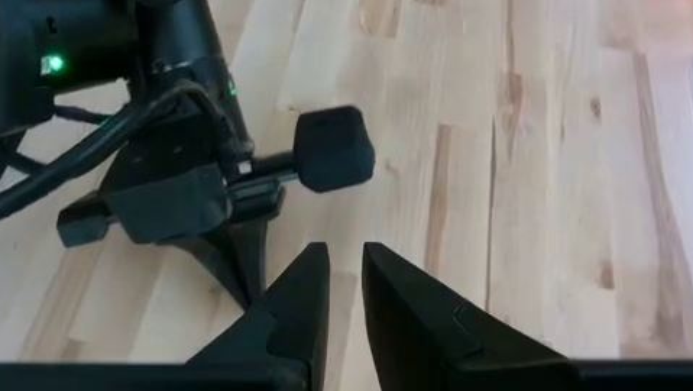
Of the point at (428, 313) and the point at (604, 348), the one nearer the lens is the point at (428, 313).
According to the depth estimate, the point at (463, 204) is 13.9in from the camera.
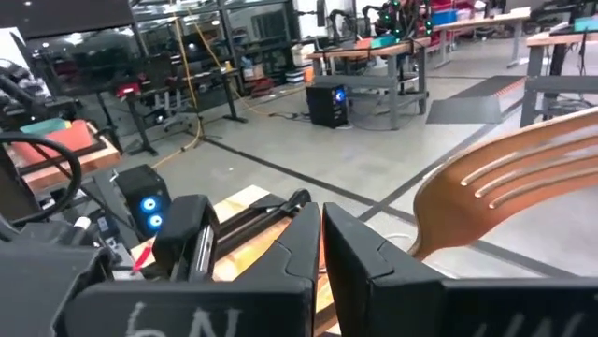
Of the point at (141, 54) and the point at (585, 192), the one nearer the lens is the point at (585, 192).
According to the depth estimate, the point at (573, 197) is 72.4in from the camera.
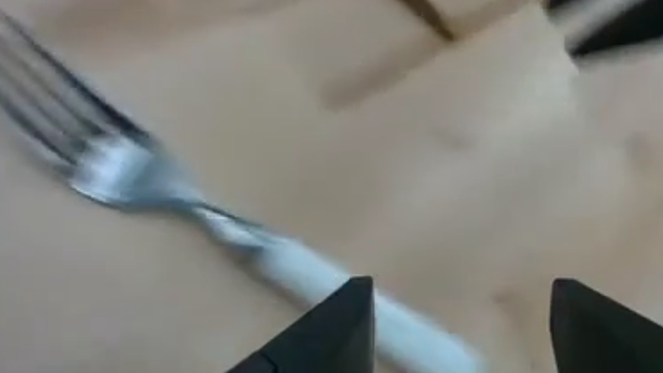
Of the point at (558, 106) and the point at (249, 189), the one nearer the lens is the point at (249, 189).
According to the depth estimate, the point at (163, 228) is 6.6in from the camera.
